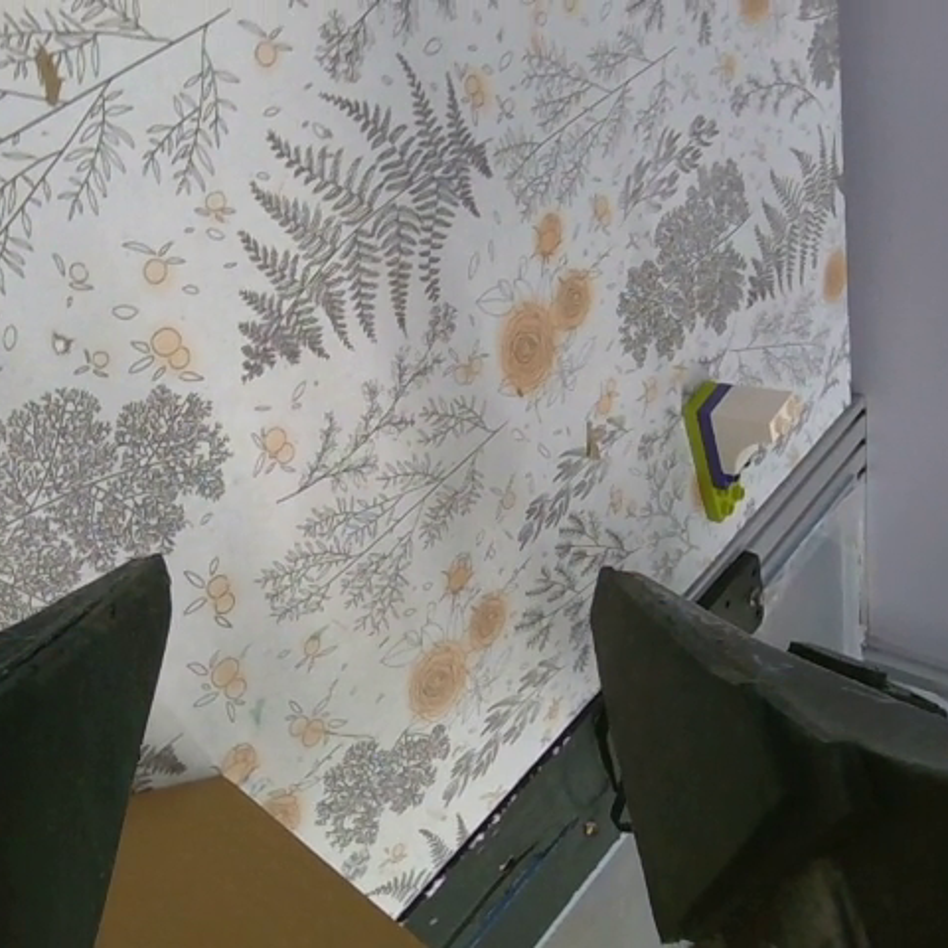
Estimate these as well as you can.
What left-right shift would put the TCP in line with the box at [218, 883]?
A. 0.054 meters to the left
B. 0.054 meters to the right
A
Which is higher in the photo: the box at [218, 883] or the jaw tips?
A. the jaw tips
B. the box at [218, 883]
A
